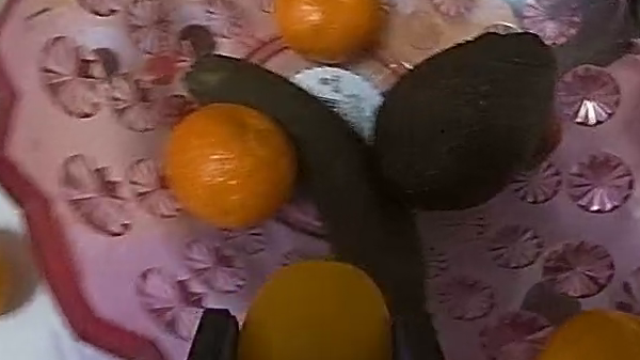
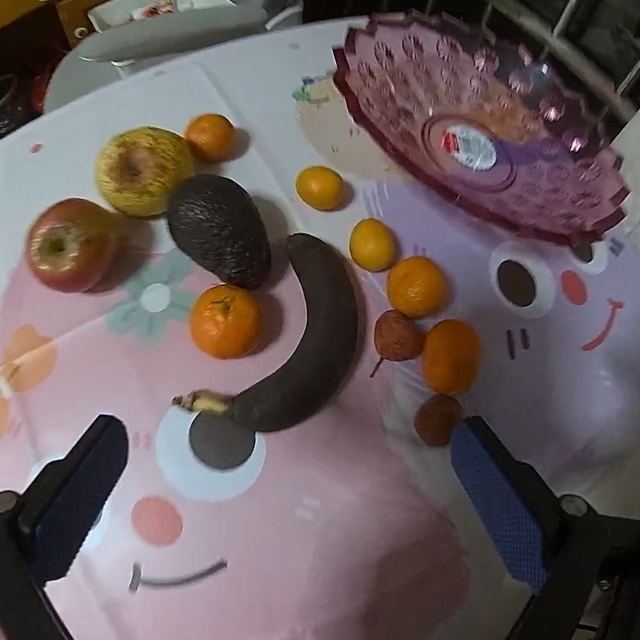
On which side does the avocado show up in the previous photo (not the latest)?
right
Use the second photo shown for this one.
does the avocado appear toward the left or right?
left
